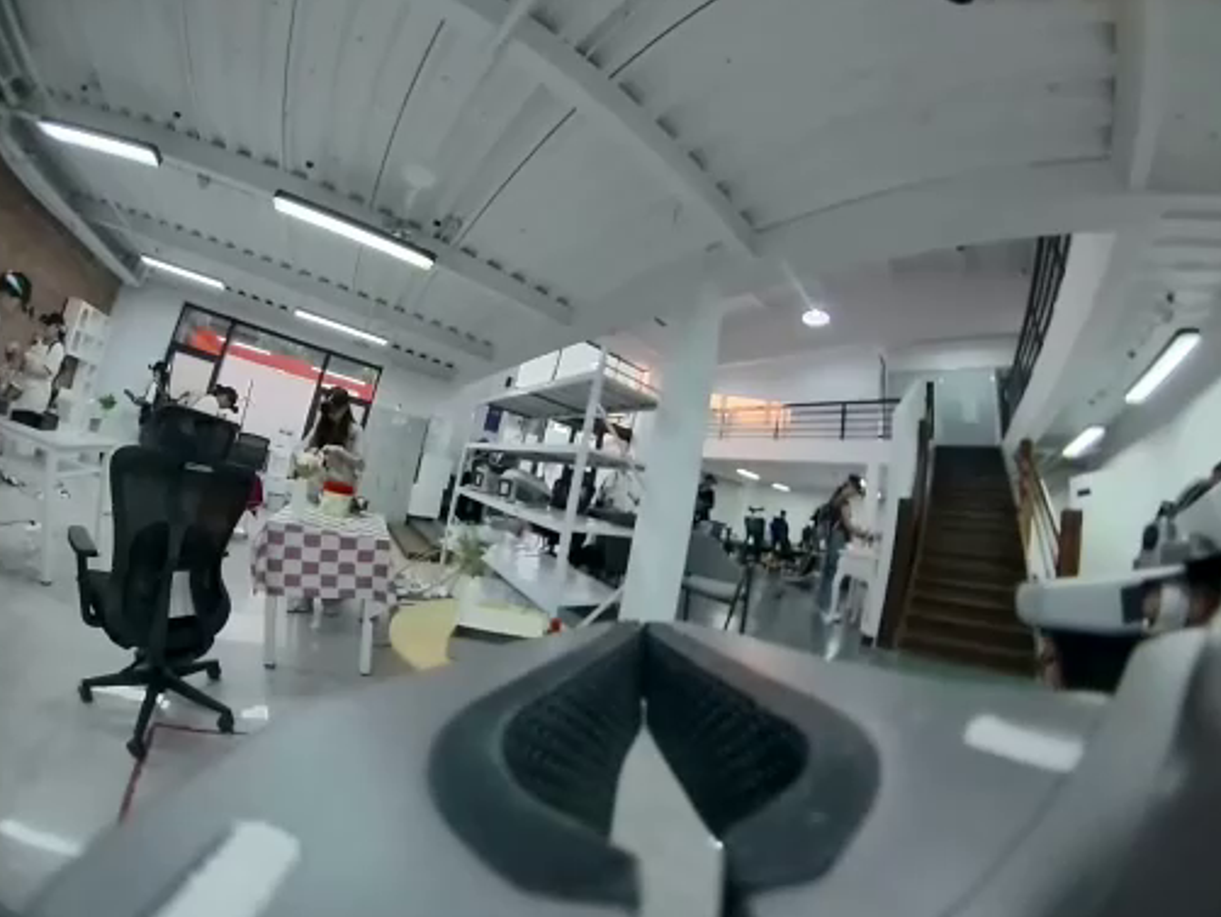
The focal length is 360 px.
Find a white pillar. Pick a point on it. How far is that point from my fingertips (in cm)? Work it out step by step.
Where the fingertips would meet: pixel (658, 607), depth ≈ 11.0 cm
White pillar: pixel (674, 465), depth ≈ 205.5 cm
Ahead = object depth - fingertip depth = 205.5 - 11.0 = 194.5 cm
Right of the fingertips ≈ 22.8 cm
Down from the fingertips ≈ 9.4 cm
Distance = √(ahead² + right² + down²) = √(194.5² + 22.8² + 9.4²) = 196.1 cm
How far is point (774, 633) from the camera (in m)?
2.765
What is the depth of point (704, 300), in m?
2.202
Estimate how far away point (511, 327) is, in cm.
409.9
